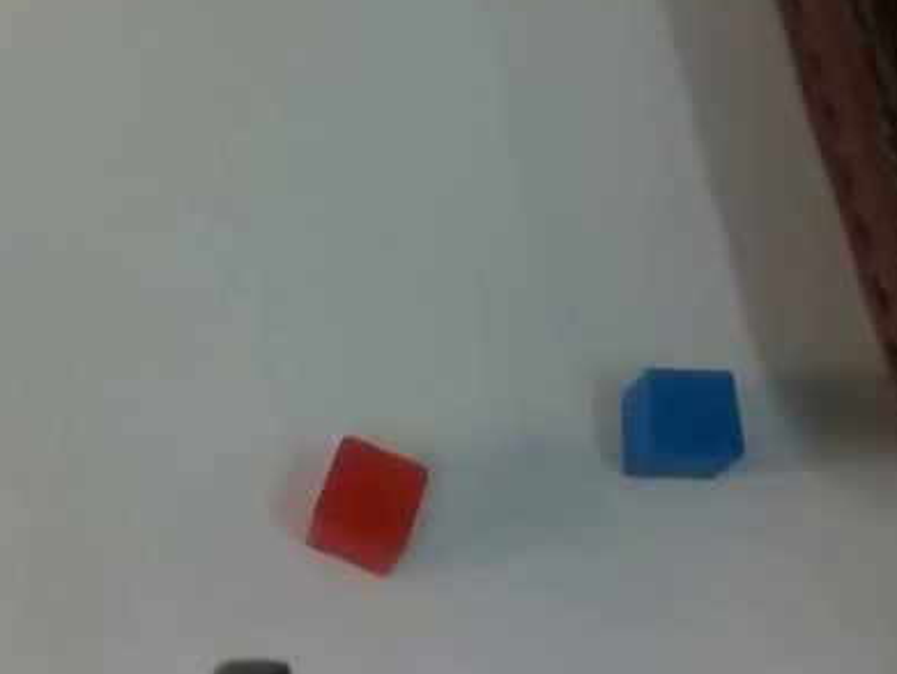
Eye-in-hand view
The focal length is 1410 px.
Question: What's the grasp width for the red block? Roughly is fine. Spell it out.
Answer: three centimetres

